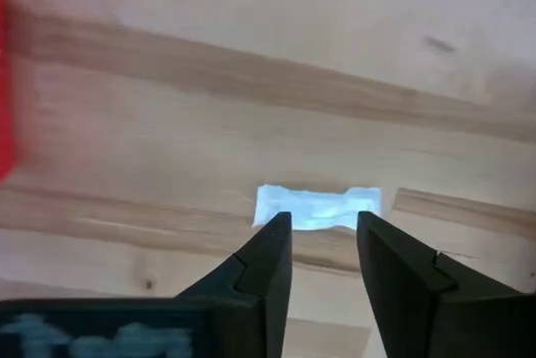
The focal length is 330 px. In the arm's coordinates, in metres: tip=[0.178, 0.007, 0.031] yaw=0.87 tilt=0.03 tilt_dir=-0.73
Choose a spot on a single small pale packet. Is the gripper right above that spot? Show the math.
Single small pale packet: pixel (318, 204)
Going straight down, the gripper lands at: (325, 177)
Gap right in the picture ≈ -0.003 m
Gap up in the picture ≈ -0.014 m
Picture right, in the arm's axes = (cos(yaw), sin(yaw)) = (cos(0.87), sin(0.87)) = (0.645, 0.764)
Picture up, in the arm's axes = (-sin(yaw), cos(yaw)) = (-0.764, 0.645)
Move = gap right * picture right + gap up * picture up = -0.003 * (0.645, 0.764) + (-0.014) * (-0.764, 0.645) = (0.009, -0.011) m
Goal = tip + move = (0.178, 0.007) + (0.009, -0.011) = (0.187, -0.004) m
Distance to move = sqrt(0.009^2 + (-0.011)^2) = 0.014 m
Lined up (within 0.02 m)? 0.014 < 0.02, so yes
